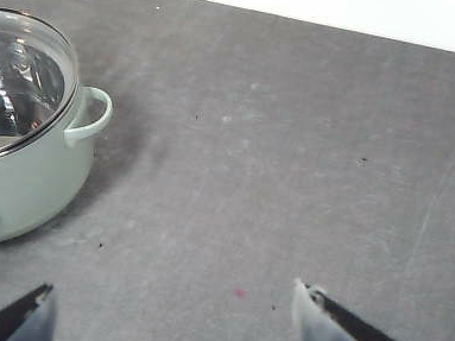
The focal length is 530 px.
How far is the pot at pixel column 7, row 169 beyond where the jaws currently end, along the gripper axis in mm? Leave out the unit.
344
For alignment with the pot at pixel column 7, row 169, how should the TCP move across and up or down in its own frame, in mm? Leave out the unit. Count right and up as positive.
-159, -81
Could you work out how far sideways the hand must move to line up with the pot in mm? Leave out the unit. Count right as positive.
-159
